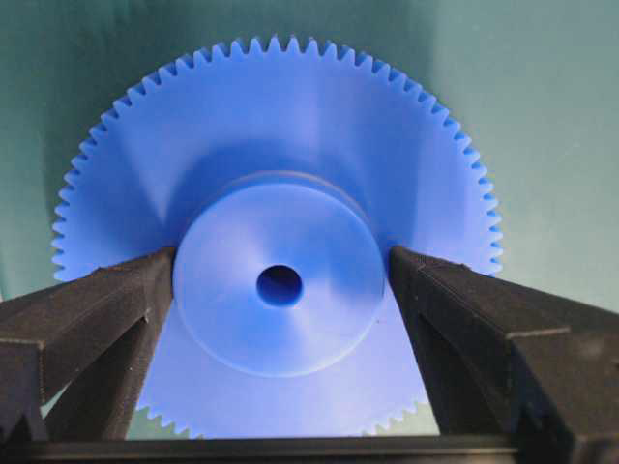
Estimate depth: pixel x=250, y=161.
16.0 cm.
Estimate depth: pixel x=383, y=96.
15.7 cm.
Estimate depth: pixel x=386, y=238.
16.7 cm.
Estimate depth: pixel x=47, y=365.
9.6 cm.
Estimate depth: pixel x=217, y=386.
18.1 cm.
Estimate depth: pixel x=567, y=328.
9.6 cm.
